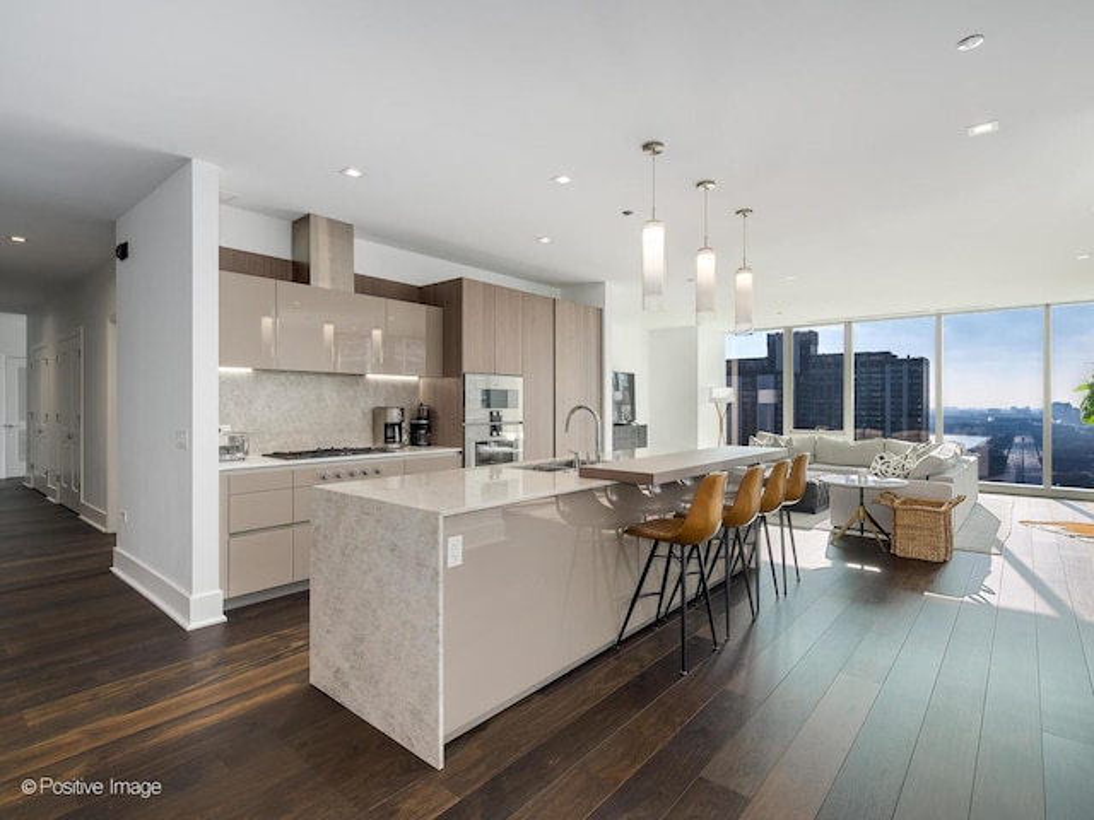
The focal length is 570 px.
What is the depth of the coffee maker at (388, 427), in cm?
499.2
